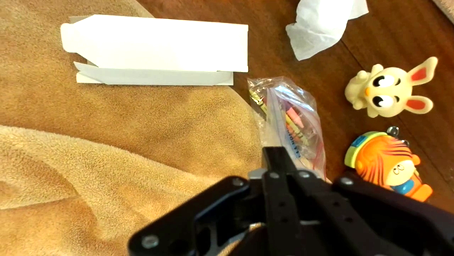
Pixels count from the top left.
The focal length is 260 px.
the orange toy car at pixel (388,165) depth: 37.3 centimeters
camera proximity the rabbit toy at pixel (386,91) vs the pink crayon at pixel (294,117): the rabbit toy
